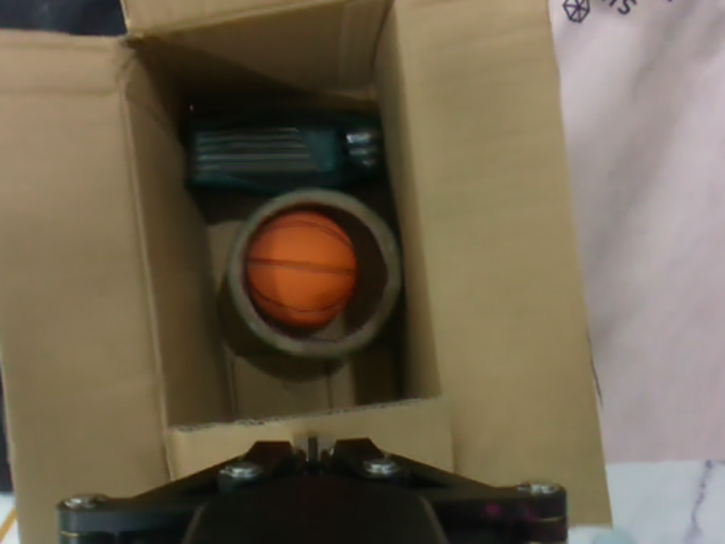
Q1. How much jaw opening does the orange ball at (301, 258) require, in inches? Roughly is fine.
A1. About 2 in.

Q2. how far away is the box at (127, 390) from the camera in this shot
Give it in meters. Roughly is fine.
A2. About 0.27 m.

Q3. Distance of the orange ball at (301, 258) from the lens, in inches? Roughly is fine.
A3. About 14 in.

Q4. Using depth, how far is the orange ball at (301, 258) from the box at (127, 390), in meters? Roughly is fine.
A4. About 0.12 m.

